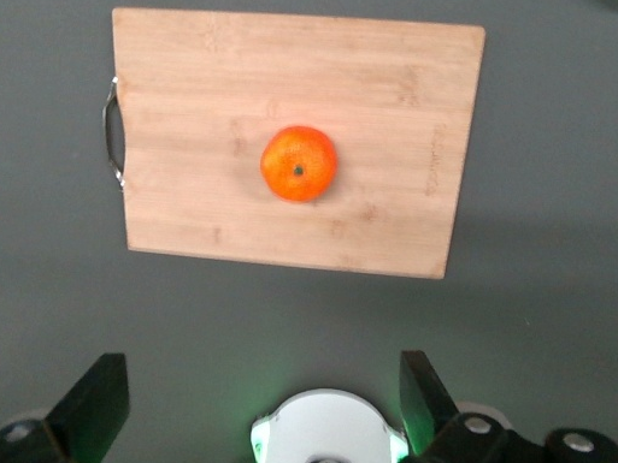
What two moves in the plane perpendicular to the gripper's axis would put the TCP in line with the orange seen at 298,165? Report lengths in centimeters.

1.2 to the right, then 7.6 up

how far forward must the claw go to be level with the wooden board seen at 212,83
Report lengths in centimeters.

28.1

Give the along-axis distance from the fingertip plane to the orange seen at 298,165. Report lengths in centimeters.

23.4

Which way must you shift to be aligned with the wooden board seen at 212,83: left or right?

left

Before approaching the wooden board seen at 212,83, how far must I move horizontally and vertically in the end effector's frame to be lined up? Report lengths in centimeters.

6.6 to the left, then 15.1 up

